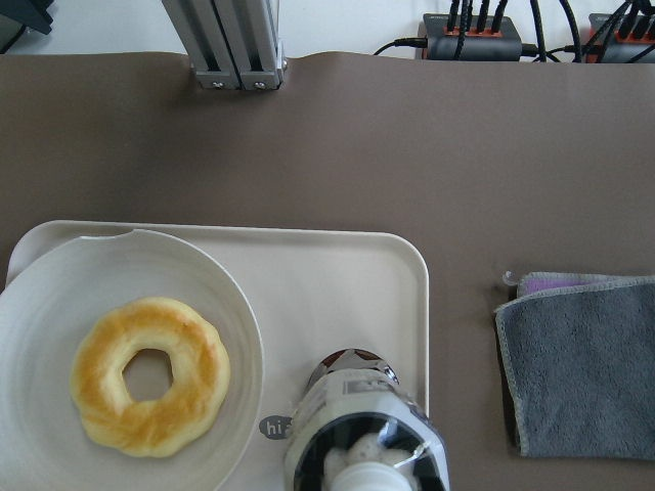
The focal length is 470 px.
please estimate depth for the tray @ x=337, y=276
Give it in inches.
13.9 inches

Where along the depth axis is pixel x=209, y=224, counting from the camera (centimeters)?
36.1 centimeters

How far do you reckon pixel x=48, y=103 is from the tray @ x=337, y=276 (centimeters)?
27.2 centimeters

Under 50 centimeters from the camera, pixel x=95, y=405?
yes

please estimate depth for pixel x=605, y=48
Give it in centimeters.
43.5 centimeters

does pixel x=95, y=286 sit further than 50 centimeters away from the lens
no

